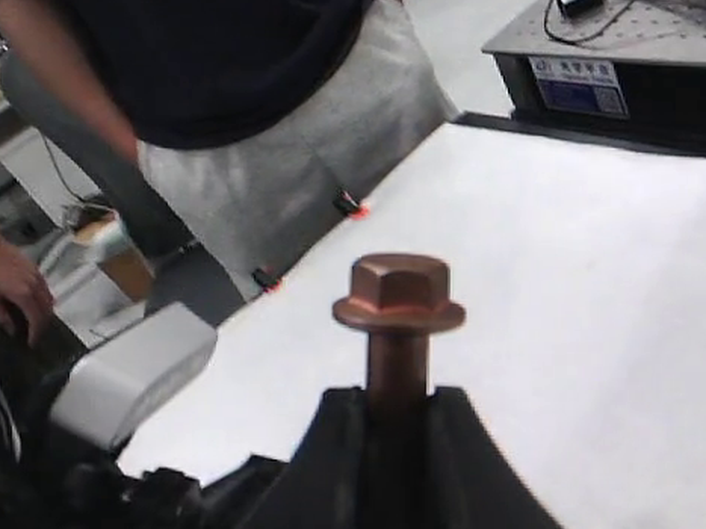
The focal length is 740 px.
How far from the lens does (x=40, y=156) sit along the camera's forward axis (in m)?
2.643

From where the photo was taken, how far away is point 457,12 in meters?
2.904

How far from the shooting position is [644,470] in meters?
0.441

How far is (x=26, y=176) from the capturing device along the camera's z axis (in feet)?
8.711

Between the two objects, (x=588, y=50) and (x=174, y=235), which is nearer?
(x=588, y=50)

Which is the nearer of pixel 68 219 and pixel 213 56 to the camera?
pixel 213 56

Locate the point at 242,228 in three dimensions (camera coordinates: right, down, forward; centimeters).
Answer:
(-13.5, -4.4, 91.7)

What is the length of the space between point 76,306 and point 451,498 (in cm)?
274.6

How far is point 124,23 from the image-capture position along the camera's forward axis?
0.801 metres

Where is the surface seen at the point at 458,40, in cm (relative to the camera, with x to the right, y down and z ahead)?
(39.4, -83.7, 270.7)

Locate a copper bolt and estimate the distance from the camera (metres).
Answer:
[399, 298], 0.105 metres

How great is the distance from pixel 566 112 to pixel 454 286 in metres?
0.297

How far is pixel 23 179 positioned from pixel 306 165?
6.854 ft

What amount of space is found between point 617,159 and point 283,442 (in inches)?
15.17

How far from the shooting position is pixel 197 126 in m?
0.854

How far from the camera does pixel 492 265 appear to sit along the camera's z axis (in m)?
0.644

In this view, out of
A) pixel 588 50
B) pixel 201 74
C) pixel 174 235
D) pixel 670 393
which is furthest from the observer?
pixel 174 235

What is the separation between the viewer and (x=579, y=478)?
18.04 inches
